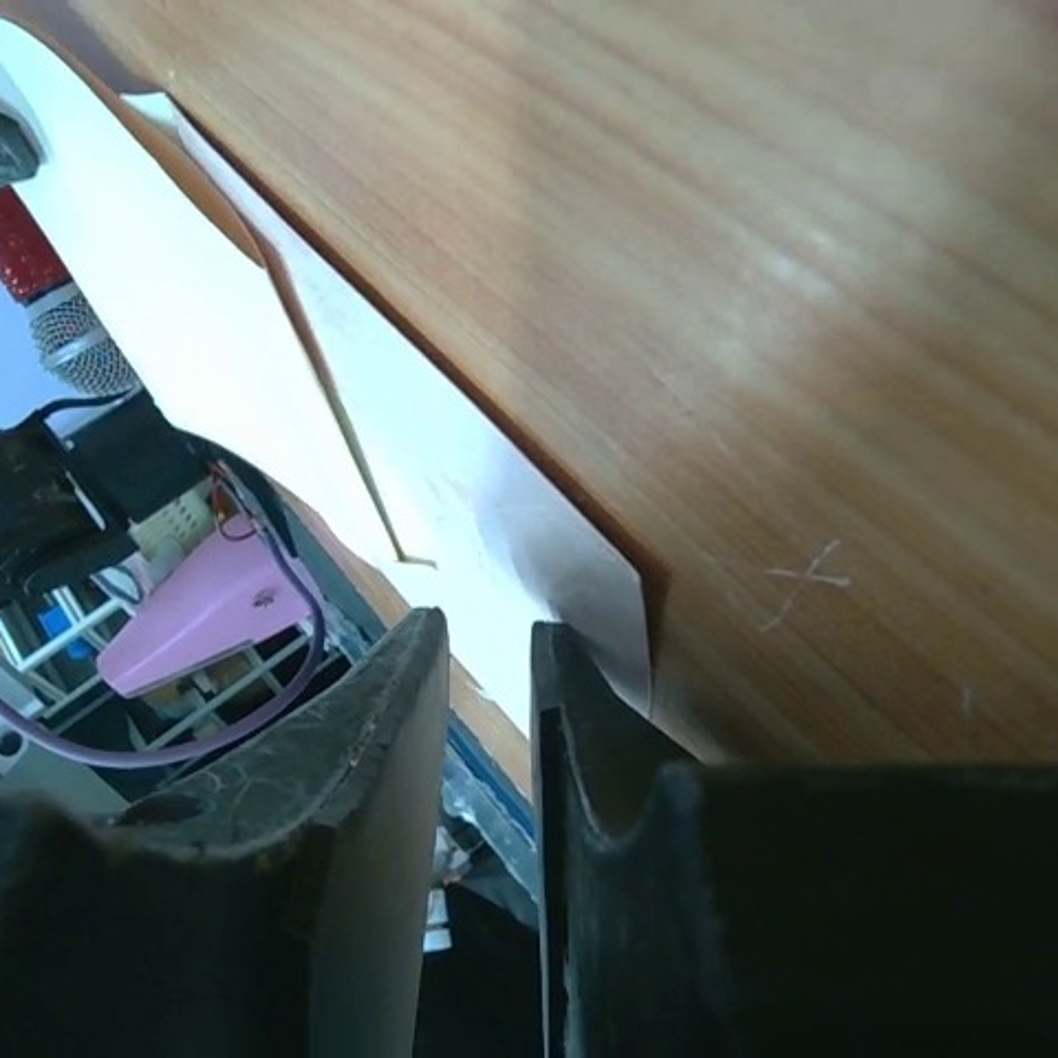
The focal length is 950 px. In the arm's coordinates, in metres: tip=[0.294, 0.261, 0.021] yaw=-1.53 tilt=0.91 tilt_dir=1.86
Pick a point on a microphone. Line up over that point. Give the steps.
Microphone: at (80, 353)
Spot straight below the gripper: (527, 605)
Gap right in the image ≈ -0.264 m
Gap up in the image ≈ -0.166 m, after correcting for the viewing angle (in raw pixels, the point is above the landing spot)
Image right, in the arm's axes = (cos(yaw), sin(yaw)) = (cos(-1.53), sin(-1.53)) = (0.041, -0.999)
Image up, in the arm's axes = (-sin(yaw), cos(yaw)) = (0.999, 0.041)
Move = gap right · image right + gap up · image up = -0.264 · (0.041, -0.999) + (-0.166) · (0.999, 0.041) = (-0.177, 0.257) m
New position = tip + move = (0.294, 0.261) + (-0.177, 0.257) = (0.117, 0.518) m
Distance to move = √((-0.177)² + 0.257²) = 0.312 m
Lined up before moving (within 0.02 m)? 0.312 ≥ 0.02, so no
